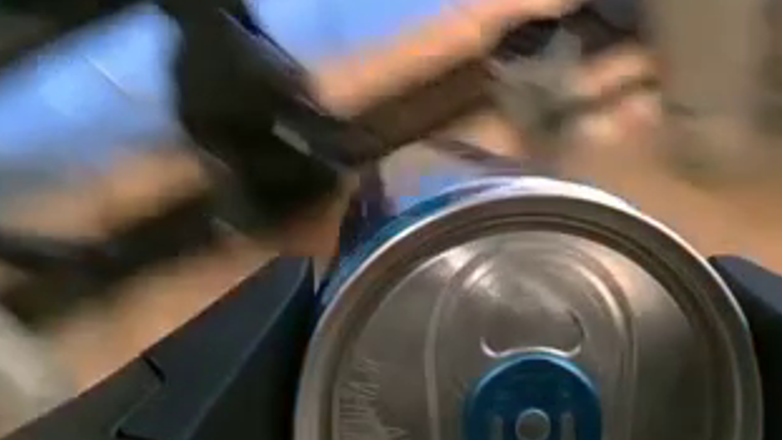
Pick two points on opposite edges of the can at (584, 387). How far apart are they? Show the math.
True size ≈ 4.9 cm
Edges: (302, 387), (758, 387)
Apparent size = 758 - 302 = 456 px
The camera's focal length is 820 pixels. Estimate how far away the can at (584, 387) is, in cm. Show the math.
Distance from the camera = focal length × true size / apparent size = 820 × 4.9 / 456 = 8.8 cm
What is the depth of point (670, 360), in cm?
8.7
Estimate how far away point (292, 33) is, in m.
2.507
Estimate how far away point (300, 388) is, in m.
0.084
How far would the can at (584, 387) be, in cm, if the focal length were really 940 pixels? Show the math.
Distance from the camera = focal length × true size / apparent size = 940 × 4.9 / 456 = 10.1 cm
